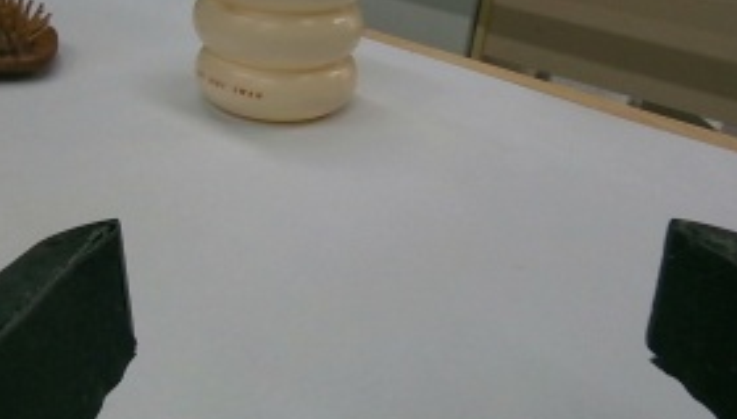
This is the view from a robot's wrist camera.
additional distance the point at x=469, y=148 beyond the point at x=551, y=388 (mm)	150
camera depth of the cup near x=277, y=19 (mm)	308
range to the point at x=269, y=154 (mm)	310
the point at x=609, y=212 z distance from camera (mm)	299
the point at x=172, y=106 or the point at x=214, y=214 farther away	point at x=172, y=106
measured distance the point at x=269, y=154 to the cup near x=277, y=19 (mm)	73
